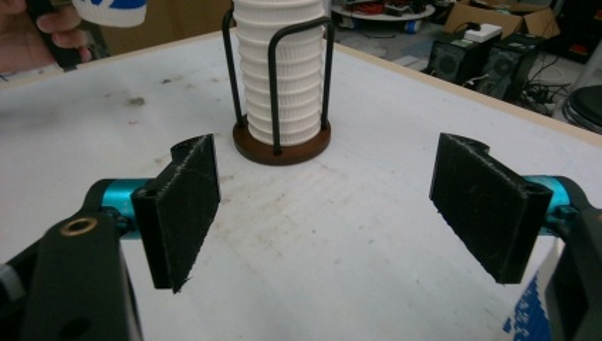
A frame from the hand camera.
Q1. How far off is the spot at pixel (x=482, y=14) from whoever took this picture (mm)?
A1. The spot at pixel (x=482, y=14) sits about 2126 mm away.

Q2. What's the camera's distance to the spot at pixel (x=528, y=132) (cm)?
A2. Depth: 35 cm.

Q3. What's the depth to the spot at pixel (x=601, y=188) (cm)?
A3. It's roughly 28 cm from the lens.

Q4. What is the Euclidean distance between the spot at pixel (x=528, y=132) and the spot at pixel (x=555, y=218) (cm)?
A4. They're about 34 cm apart.

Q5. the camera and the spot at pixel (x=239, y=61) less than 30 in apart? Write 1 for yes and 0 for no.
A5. 1

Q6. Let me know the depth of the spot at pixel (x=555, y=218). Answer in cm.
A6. It's about 8 cm away.

